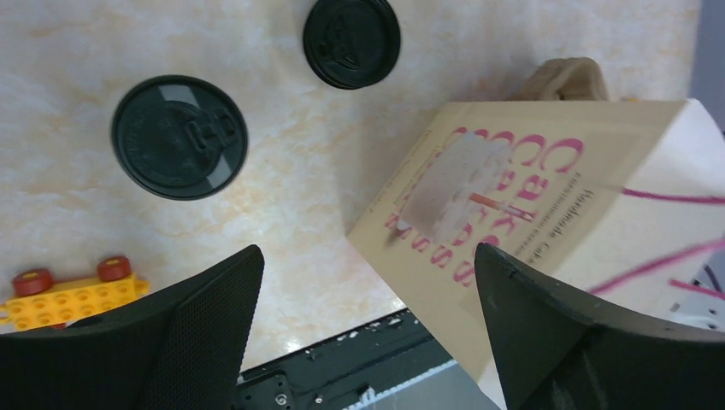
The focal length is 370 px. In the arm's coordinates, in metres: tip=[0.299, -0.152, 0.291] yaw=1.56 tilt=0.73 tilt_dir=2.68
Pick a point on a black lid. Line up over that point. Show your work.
Black lid: pixel (177, 128)
Spot straight below the gripper: (275, 169)
Gap right in the image ≈ -0.081 m
Gap up in the image ≈ 0.046 m
Image right, in the arm's axes = (cos(yaw), sin(yaw)) = (cos(1.56), sin(1.56)) = (0.011, 1.000)
Image up, in the arm's axes = (-sin(yaw), cos(yaw)) = (-1.000, 0.011)
Move = gap right × image right + gap up × image up = -0.081 × (0.011, 1.000) + 0.046 × (-1.000, 0.011) = (-0.047, -0.080) m
New position = tip + move = (0.299, -0.152) + (-0.047, -0.080) = (0.252, -0.232) m
Length of the move = √((-0.047)² + (-0.080)²) = 0.093 m
Lined up already (within 0.02 m)? 0.093 ≥ 0.02, so no
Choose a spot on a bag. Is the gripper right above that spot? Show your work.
Bag: pixel (592, 147)
Spot straight below the gripper: (275, 169)
Gap right in the image ≈ 0.180 m
Gap up in the image ≈ 0.034 m
Image right, in the arm's axes = (cos(yaw), sin(yaw)) = (cos(1.56), sin(1.56)) = (0.011, 1.000)
Image up, in the arm's axes = (-sin(yaw), cos(yaw)) = (-1.000, 0.011)
Move = gap right × image right + gap up × image up = 0.180 × (0.011, 1.000) + 0.034 × (-1.000, 0.011) = (-0.032, 0.180) m
New position = tip + move = (0.299, -0.152) + (-0.032, 0.180) = (0.267, 0.028) m
Length of the move = √((-0.032)² + 0.180²) = 0.183 m
Lined up (within 0.02 m)? 0.183 ≥ 0.02, so no
